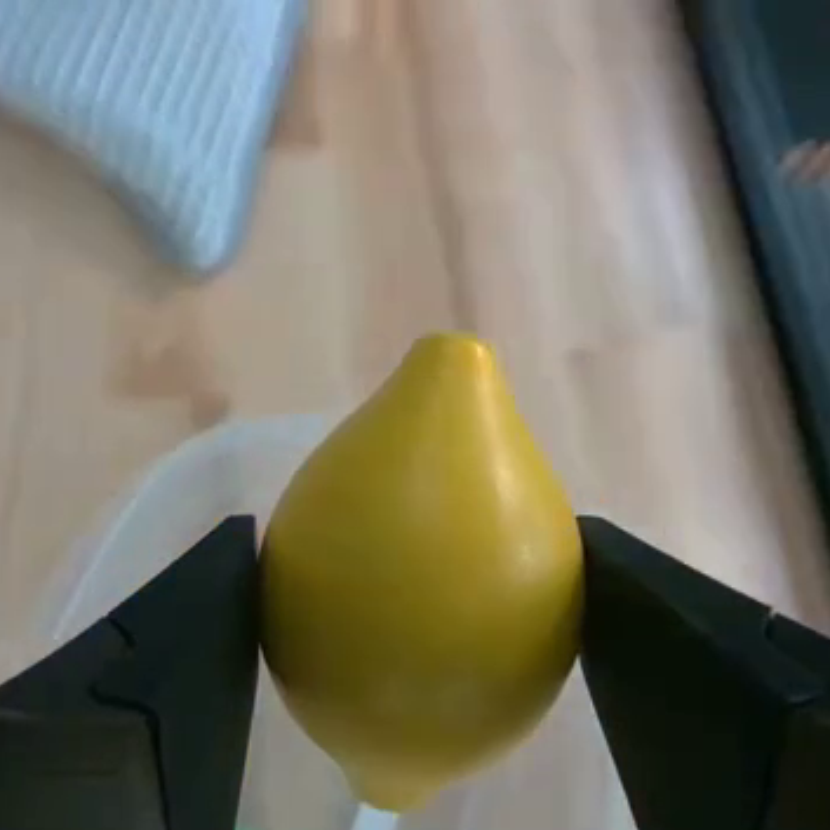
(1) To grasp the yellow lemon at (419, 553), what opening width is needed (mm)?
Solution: ~41 millimeters
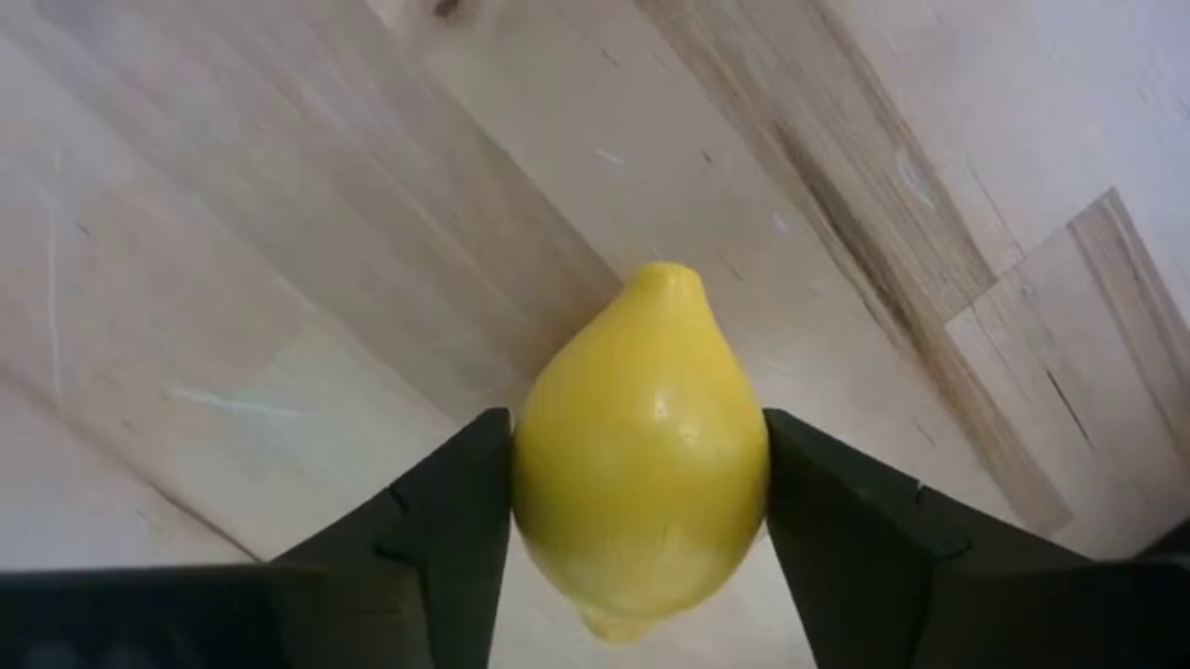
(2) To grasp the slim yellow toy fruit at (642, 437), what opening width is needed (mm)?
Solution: ~41 millimeters
